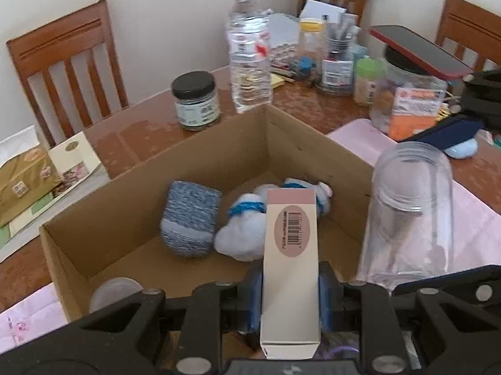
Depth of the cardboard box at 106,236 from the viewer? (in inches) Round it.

12 in.

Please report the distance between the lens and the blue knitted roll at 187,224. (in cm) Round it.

33 cm.

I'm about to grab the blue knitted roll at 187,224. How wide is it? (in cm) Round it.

6 cm.

